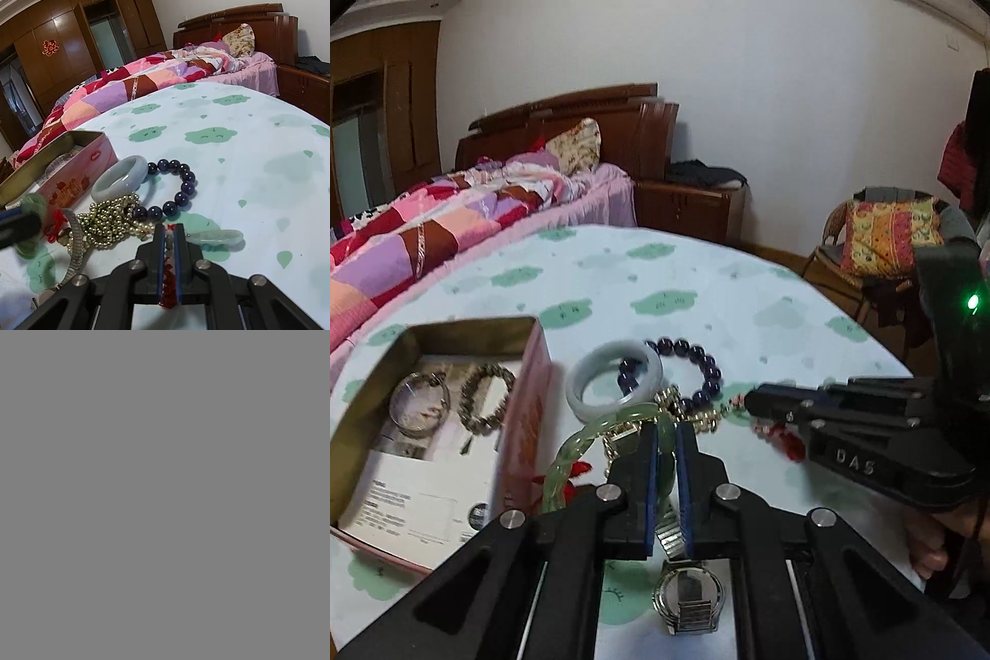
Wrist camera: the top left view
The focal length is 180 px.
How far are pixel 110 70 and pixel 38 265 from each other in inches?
90.84

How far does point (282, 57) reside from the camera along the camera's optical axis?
1096 mm

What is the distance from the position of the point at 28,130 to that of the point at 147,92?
4004 mm

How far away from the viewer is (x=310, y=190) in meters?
0.121

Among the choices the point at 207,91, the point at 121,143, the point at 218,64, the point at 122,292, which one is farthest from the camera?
the point at 218,64

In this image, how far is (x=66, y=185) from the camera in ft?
0.661

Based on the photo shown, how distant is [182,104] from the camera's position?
35.1 centimetres

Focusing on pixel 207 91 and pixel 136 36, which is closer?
pixel 207 91

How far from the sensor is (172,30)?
2.658m

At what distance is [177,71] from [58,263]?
1201mm

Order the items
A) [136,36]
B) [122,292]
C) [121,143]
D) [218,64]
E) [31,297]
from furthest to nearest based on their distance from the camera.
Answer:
[136,36]
[218,64]
[121,143]
[31,297]
[122,292]

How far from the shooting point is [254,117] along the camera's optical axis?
9.56 inches

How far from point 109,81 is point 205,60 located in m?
0.702

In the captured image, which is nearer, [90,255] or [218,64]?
[90,255]

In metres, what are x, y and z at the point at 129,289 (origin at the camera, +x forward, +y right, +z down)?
(0.060, -0.014, 0.049)

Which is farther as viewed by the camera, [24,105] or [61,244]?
[24,105]

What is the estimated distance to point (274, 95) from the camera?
1.228 meters

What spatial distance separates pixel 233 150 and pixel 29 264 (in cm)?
27.7

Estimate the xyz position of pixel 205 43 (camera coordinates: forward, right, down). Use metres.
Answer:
(1.398, 0.369, -1.147)

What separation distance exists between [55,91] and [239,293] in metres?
3.535

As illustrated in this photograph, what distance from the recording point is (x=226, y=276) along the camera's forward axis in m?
0.064

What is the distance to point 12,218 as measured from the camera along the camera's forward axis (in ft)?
0.273

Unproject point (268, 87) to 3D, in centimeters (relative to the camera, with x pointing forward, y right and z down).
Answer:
(118.3, 80.6, -62.9)
